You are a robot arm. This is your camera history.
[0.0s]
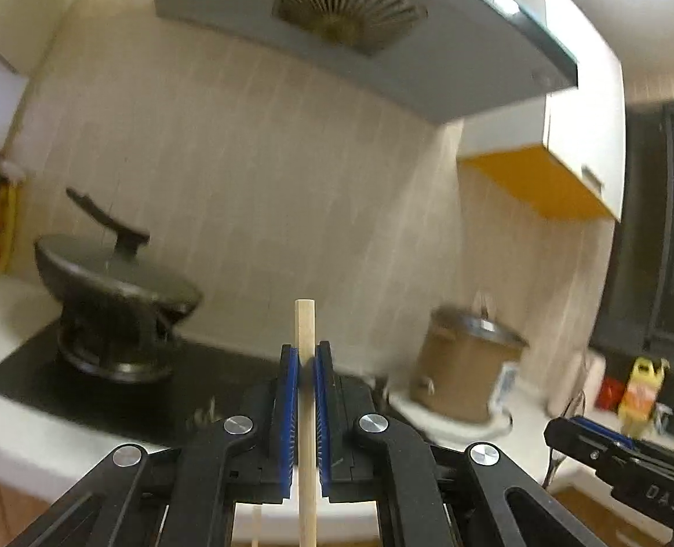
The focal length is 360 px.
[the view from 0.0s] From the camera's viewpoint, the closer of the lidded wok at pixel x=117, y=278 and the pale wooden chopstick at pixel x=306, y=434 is the pale wooden chopstick.
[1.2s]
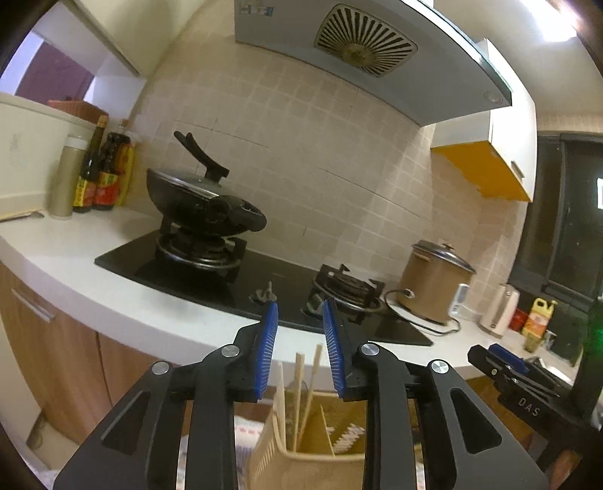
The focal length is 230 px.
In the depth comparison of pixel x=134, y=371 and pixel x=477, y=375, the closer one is pixel x=134, y=371.
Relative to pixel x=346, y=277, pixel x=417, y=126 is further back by 194 millimeters.
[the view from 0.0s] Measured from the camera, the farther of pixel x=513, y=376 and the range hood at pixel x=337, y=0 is pixel x=513, y=376.
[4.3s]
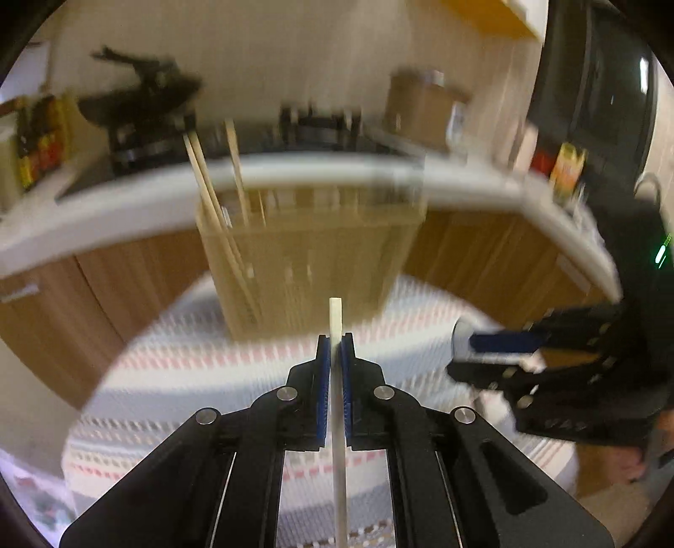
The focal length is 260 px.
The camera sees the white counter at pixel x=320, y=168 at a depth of 355 millimeters.
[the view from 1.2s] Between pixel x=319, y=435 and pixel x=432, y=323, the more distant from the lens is pixel x=432, y=323.
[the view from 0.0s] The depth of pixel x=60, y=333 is 463 millimeters.
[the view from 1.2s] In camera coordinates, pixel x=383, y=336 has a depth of 443 millimeters.
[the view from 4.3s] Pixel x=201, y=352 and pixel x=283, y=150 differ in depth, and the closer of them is pixel x=201, y=352.
